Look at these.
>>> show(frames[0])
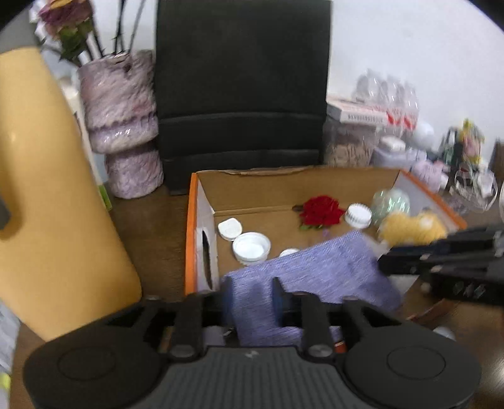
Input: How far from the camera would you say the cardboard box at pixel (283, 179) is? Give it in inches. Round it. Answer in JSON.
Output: {"value_in": 12}
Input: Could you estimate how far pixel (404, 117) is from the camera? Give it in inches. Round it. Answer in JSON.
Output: {"value_in": 16}
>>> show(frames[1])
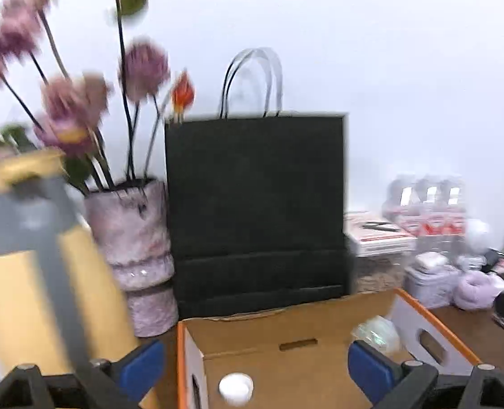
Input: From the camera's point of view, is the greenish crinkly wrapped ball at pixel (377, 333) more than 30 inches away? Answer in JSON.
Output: {"value": false}
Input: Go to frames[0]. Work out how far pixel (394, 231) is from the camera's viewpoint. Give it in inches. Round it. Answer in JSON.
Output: {"value_in": 9}
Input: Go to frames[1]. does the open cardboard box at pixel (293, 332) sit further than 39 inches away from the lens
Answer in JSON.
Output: {"value": false}
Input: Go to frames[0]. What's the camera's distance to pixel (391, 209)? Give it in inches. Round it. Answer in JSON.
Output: {"value_in": 11}
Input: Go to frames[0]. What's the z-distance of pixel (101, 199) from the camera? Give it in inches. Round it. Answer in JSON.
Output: {"value_in": 7}
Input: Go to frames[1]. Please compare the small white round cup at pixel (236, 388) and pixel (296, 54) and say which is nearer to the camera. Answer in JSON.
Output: {"value": "small white round cup at pixel (236, 388)"}
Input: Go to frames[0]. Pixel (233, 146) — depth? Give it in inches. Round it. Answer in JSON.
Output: {"value_in": 13}
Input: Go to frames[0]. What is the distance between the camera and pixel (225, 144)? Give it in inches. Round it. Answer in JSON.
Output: {"value_in": 13}
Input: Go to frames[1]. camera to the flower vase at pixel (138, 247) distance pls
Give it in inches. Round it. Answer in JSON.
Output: {"value_in": 17}
